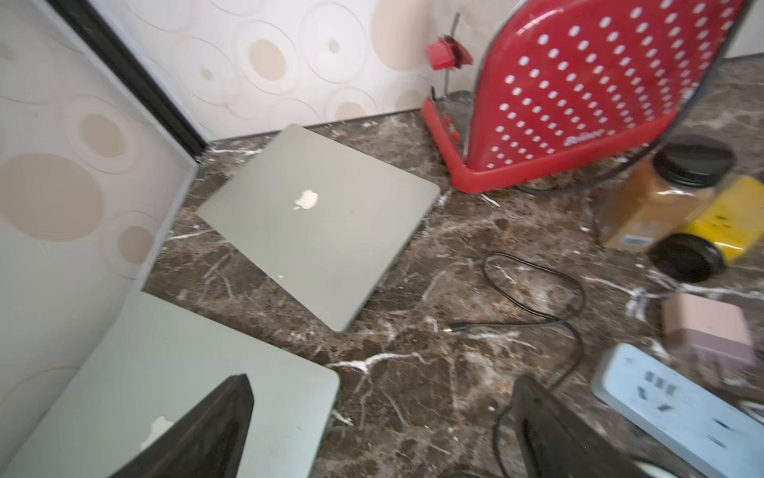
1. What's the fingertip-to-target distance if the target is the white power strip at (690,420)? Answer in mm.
246 millimetres
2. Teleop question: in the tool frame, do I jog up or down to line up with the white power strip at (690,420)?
Down
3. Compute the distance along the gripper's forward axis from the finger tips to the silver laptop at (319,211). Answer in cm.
27.6 centimetres
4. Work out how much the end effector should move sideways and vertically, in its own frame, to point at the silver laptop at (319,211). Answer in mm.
Left 79 millimetres, down 45 millimetres
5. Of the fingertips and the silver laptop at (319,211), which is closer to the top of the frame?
The silver laptop at (319,211)
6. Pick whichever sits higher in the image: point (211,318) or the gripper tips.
Point (211,318)
